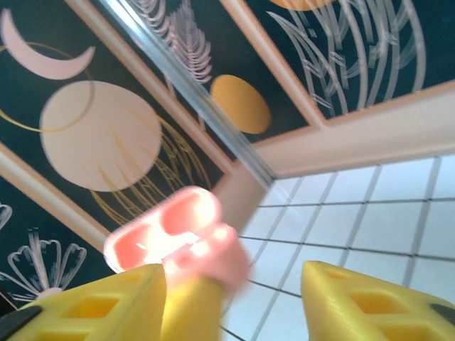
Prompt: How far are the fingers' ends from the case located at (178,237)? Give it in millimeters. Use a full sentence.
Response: The gap between the jaw tips and the case located at (178,237) is about 47 mm.

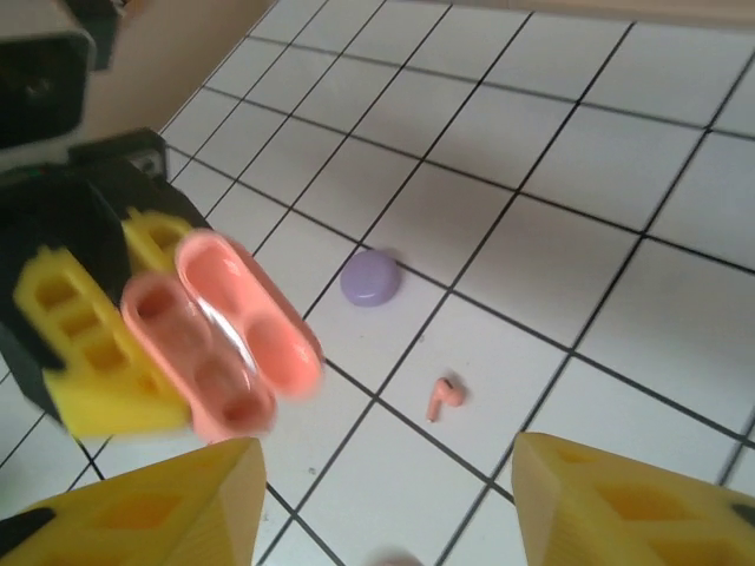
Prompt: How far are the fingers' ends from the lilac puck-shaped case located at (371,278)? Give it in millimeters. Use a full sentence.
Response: The gap between the jaw tips and the lilac puck-shaped case located at (371,278) is about 285 mm.

